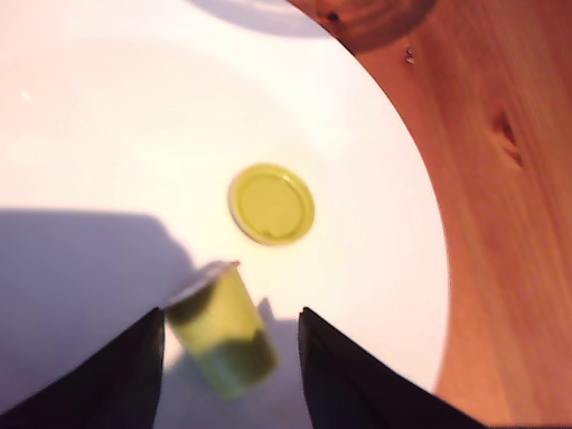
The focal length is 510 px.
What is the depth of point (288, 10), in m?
0.203
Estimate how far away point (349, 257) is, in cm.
18.3
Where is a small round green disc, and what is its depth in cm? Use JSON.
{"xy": [272, 206], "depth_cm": 18.3}
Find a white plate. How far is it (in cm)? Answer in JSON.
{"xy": [63, 117], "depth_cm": 17.0}
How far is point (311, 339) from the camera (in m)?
0.114
